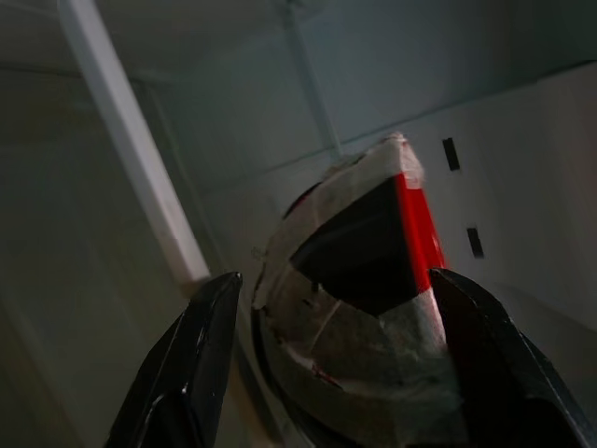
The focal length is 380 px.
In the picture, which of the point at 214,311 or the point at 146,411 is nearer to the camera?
the point at 146,411

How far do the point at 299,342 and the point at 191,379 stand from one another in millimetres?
49

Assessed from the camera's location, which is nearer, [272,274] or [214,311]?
[214,311]

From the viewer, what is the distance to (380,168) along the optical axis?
9.9cm

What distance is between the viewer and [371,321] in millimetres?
100

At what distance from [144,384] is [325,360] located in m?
0.055

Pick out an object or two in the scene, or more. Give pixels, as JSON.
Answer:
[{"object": "round container", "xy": [364, 281]}]

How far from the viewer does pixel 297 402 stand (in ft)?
0.374

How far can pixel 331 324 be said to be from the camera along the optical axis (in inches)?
4.22

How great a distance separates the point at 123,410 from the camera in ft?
0.210

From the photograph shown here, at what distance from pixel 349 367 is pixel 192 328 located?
47 mm

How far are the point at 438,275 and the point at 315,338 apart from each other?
4.0 centimetres

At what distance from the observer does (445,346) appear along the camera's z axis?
3.63 inches

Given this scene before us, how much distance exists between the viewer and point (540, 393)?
0.064 meters

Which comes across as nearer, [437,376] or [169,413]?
[169,413]

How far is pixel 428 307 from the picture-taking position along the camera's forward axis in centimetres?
9.4

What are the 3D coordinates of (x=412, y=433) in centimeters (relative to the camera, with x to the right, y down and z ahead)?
(2.9, 5.4, 9.4)

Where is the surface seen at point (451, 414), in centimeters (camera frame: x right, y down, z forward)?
(3.7, 4.6, 8.9)
